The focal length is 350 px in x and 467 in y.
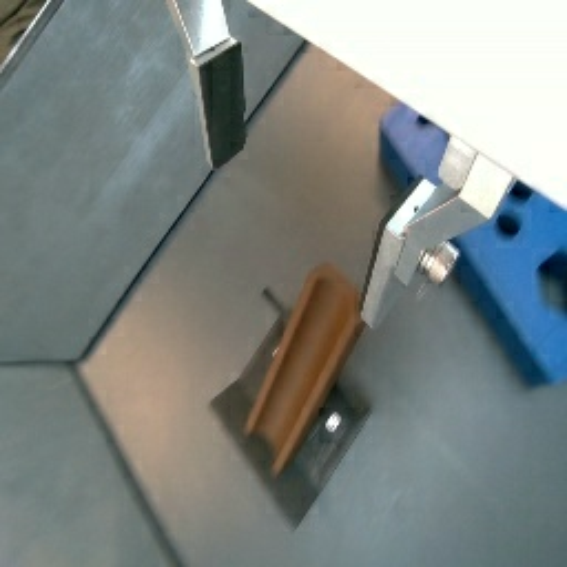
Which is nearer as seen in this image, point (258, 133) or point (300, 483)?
point (300, 483)

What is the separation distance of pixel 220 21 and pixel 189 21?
1.3cm

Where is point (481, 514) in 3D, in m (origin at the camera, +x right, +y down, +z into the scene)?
(0.178, 0.151, 0.297)

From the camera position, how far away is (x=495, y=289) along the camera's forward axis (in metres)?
0.28

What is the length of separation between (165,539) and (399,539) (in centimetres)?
23.9

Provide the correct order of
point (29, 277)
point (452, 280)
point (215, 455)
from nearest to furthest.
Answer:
1. point (452, 280)
2. point (215, 455)
3. point (29, 277)

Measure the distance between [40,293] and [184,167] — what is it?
0.673 ft

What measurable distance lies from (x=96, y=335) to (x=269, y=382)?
0.26 metres

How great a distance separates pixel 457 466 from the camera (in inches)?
12.19

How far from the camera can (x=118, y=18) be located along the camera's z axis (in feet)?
1.24

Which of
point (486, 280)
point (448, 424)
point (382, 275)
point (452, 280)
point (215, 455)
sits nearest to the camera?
point (382, 275)

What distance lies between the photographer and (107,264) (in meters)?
0.42

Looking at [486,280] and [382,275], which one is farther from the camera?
[486,280]

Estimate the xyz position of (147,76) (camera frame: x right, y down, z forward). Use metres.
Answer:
(-0.150, -0.179, 0.396)

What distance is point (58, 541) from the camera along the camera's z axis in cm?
33.5

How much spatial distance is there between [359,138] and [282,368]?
0.738 ft

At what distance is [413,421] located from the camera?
1.070 feet

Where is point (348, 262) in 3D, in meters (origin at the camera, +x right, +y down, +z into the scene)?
(0.077, -0.017, 0.374)

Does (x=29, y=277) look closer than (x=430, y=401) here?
No

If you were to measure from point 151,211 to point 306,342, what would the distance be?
0.814 ft

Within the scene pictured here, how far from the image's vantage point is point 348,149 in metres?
0.40

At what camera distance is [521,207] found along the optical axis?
29.2 centimetres

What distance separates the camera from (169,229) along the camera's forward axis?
436mm
